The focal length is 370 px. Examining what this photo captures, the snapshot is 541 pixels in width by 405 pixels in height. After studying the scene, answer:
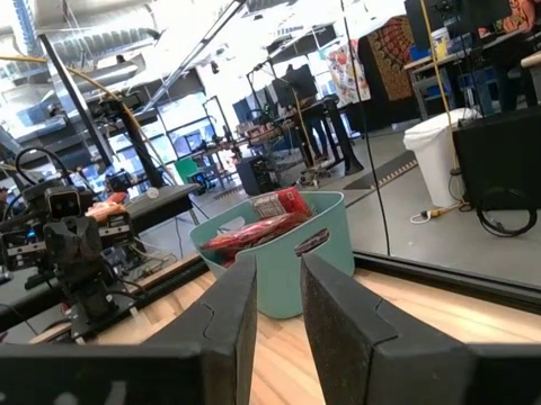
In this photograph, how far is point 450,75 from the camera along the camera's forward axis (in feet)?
10.070

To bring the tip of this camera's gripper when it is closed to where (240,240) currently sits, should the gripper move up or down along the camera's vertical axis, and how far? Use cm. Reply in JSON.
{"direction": "down", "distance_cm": 4.0}

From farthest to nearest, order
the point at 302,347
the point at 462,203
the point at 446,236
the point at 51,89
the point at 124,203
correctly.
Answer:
the point at 51,89 > the point at 462,203 > the point at 446,236 > the point at 124,203 > the point at 302,347

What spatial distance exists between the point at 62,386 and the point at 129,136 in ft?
4.989

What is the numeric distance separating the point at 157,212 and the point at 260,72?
4936 mm

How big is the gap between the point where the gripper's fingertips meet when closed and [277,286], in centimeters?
37.7

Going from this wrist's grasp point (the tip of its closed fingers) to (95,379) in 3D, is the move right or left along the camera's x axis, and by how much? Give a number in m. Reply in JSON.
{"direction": "left", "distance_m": 0.020}

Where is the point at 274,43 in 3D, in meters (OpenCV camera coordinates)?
(0.052, -2.405, 5.513)

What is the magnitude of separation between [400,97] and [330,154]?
159.6 centimetres

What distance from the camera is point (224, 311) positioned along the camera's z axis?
69 mm

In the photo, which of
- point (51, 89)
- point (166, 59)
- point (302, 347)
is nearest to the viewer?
point (302, 347)

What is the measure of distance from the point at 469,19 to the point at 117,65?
176.19 inches

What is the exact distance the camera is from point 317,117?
4684 millimetres

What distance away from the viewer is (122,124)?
4.776 ft

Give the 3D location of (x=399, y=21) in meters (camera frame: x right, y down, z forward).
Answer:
(1.816, -2.558, 5.258)

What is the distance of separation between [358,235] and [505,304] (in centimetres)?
243.1

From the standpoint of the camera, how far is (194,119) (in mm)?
5544

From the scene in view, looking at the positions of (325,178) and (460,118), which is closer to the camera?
(460,118)

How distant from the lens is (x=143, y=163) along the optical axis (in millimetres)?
1458

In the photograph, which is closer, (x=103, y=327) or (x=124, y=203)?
(x=103, y=327)

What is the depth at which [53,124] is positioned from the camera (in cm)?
485.9

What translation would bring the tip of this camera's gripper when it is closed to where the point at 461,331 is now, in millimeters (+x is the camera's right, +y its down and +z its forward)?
(186, 110, 264)

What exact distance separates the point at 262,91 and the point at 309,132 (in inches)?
44.51

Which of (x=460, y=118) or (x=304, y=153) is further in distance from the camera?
(x=304, y=153)

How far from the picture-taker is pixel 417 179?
350.8 centimetres

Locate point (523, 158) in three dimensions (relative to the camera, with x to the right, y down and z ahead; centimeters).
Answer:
(139.7, -24.7, 209.4)

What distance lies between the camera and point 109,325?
2.214ft
